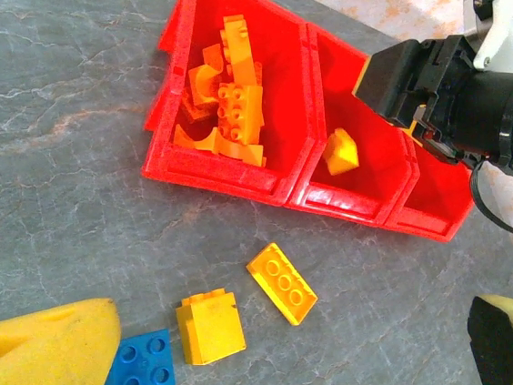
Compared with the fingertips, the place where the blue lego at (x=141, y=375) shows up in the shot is lower.
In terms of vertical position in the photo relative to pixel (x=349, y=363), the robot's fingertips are further up.
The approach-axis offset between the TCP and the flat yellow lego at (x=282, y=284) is 0.165 meters.
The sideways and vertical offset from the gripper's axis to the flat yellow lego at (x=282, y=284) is 0.007 meters to the left and 0.136 meters down.
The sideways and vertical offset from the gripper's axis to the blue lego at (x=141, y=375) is 0.082 meters to the left and 0.108 meters down.
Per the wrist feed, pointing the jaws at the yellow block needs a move down.
